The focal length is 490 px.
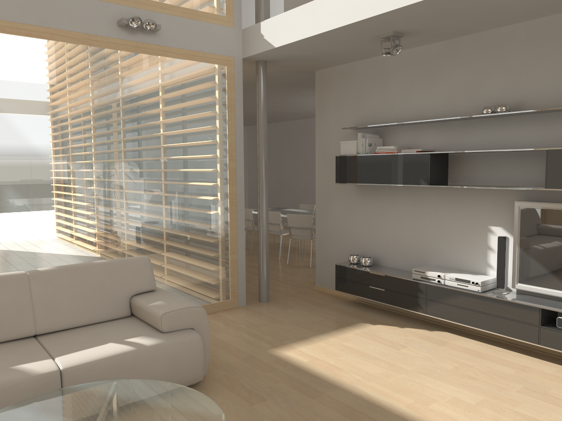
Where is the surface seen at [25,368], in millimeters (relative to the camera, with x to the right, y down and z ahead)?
(-1431, 887, 2727)

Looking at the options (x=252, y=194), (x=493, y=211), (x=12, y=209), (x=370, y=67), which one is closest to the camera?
(x=12, y=209)

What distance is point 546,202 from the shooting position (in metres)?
3.91

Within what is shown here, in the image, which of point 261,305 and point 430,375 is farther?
point 261,305

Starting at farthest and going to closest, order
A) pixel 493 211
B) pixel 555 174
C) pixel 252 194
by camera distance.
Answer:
pixel 252 194 → pixel 493 211 → pixel 555 174

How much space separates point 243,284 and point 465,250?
7.70 feet

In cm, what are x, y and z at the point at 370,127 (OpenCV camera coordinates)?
(96, -89, 523)

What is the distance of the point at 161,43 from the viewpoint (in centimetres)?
462

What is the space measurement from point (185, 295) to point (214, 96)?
81.5 inches

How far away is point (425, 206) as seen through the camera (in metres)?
4.81

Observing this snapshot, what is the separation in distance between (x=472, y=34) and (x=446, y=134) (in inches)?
35.3

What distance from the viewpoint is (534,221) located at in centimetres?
391

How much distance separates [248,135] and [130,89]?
9.30m

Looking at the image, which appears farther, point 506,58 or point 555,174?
point 506,58

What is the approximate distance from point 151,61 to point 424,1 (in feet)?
8.22

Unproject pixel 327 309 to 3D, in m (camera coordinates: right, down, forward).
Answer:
(0.51, 1.07, 5.24)

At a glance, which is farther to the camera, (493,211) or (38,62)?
(493,211)

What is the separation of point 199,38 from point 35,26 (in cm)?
151

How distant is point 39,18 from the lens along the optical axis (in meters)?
3.97

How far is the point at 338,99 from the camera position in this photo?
18.5 feet

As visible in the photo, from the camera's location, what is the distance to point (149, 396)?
2.49 metres

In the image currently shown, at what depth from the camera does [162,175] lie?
472cm

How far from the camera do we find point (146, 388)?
2.58 m
